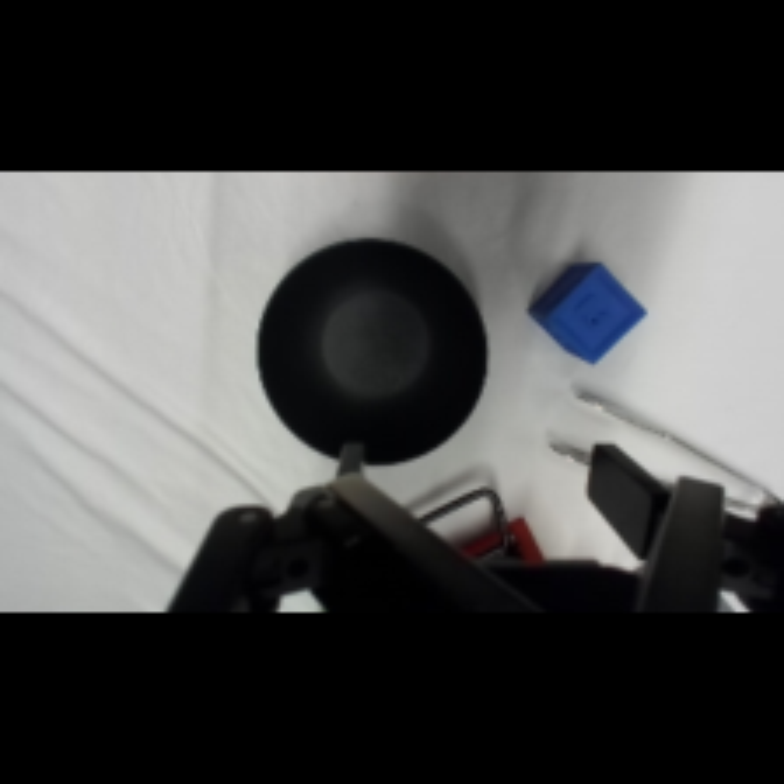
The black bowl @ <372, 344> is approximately 17.9 cm in width.
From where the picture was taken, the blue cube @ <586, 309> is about 32.7 cm away.
